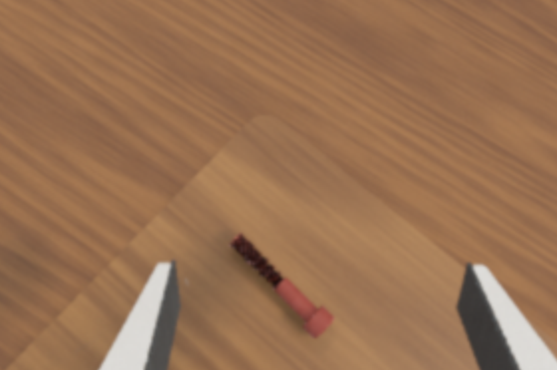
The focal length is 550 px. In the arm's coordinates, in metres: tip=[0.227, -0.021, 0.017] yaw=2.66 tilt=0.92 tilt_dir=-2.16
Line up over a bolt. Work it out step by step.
Bolt: at (285, 287)
Going straight down, the gripper lands at: (282, 313)
Error right in the picture ≈ -0.001 m
Error up in the picture ≈ 0.007 m
Picture right, in the arm's axes = (cos(yaw), sin(yaw)) = (cos(2.66), sin(2.66)) = (-0.886, 0.463)
Picture up, in the arm's axes = (-sin(yaw), cos(yaw)) = (-0.463, -0.886)
Move = error right × picture right + error up × picture up = -0.001 × (-0.886, 0.463) + 0.007 × (-0.463, -0.886) = (-0.002, -0.007) m
Target = tip + move = (0.227, -0.021) + (-0.002, -0.007) = (0.225, -0.028) m
Distance to move = √((-0.002)² + (-0.007)²) = 0.007 m
Lined up already (within 0.02 m)? 0.007 < 0.02, so yes
